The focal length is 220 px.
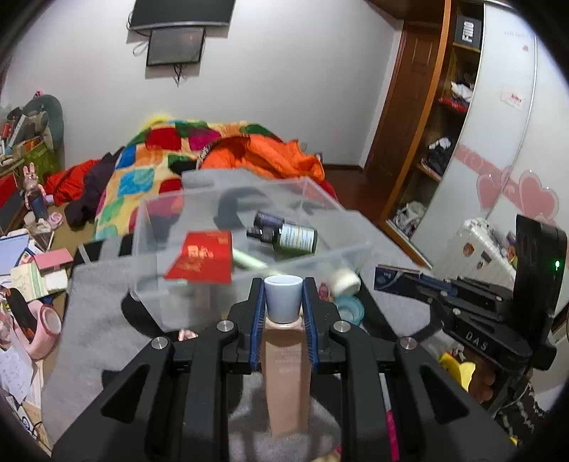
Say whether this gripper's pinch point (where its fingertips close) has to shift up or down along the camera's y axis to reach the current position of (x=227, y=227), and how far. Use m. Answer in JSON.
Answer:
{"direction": "up", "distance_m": 0.038}

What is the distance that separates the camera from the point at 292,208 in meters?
0.367

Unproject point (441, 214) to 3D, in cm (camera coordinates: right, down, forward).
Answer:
(98.3, -9.7, 111.6)

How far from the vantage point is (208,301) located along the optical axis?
0.183m

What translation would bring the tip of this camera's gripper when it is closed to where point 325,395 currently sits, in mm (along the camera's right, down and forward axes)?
(38, 119, 27)

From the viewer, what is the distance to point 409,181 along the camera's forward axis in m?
1.366

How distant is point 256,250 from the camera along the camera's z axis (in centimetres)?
30.8

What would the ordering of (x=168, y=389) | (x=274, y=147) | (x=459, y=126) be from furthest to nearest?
1. (x=459, y=126)
2. (x=274, y=147)
3. (x=168, y=389)

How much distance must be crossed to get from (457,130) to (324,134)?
1331 mm

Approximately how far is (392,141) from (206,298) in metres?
2.391

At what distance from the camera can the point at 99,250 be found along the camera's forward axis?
0.805ft

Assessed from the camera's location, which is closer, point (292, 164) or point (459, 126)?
point (292, 164)

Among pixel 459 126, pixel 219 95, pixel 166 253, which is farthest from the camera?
pixel 219 95

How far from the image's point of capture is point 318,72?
157.2cm

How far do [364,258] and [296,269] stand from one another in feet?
0.331

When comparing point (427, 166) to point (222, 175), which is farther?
point (427, 166)

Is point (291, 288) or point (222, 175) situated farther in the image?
point (222, 175)

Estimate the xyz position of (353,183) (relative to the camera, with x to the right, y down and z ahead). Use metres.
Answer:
(0.743, -0.493, 2.244)

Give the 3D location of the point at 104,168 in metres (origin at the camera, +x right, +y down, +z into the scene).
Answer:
(-0.792, -0.265, 0.684)

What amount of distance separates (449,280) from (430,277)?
2.5cm

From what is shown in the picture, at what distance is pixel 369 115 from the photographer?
209.4 centimetres

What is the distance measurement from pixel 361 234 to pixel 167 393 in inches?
9.83

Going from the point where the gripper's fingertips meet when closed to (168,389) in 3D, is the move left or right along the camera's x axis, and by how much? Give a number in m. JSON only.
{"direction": "left", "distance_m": 0.039}

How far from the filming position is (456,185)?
0.975 m

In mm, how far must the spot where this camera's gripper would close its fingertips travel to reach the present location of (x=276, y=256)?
174

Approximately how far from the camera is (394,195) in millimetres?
1415

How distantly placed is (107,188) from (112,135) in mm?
1164
